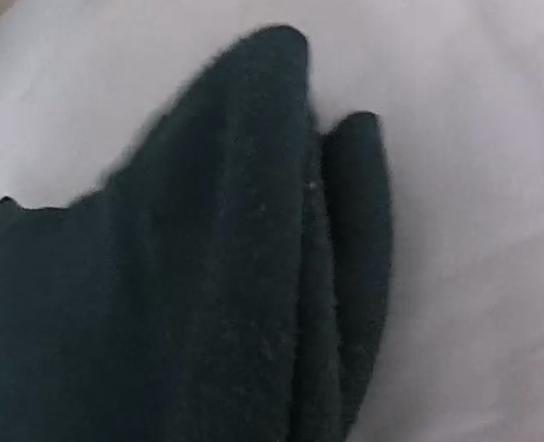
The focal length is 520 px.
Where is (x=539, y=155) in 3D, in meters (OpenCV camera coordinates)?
(0.086, -0.026, 0.154)

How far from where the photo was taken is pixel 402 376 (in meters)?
0.143

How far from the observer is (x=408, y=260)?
163 mm

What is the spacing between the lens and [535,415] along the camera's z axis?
116mm

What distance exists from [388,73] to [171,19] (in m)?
0.242

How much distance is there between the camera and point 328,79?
0.236 metres

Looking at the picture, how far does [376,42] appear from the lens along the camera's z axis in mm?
230

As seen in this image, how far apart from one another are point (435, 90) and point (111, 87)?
0.278 meters

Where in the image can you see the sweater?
(159, 327)

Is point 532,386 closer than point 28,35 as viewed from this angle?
Yes

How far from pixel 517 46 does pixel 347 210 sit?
0.102 metres

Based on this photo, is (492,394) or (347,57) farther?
(347,57)

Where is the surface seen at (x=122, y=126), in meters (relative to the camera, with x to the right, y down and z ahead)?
(-0.098, -0.068, 0.342)

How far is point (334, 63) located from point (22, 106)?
0.448 meters

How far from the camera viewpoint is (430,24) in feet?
0.710

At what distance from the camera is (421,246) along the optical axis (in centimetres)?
16.2

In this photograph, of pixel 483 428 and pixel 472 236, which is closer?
pixel 483 428

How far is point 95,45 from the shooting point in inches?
19.16
